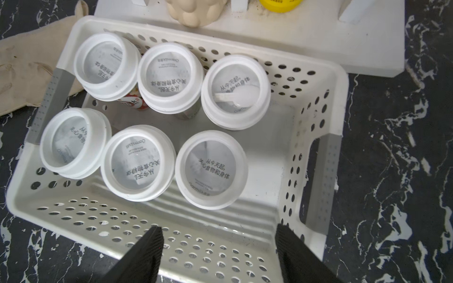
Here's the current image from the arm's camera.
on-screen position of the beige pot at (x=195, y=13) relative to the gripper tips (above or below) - above
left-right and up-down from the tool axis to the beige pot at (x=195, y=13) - left 3.5 centimeters, up 14.0 centimeters
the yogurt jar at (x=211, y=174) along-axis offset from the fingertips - 6.1 centimeters
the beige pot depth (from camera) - 21.8 centimeters
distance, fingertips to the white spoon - 11.8 centimeters
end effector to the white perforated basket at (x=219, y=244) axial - 5.9 centimeters
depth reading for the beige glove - 26.6 centimeters
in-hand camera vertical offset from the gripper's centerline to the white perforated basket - down 10.0 centimeters
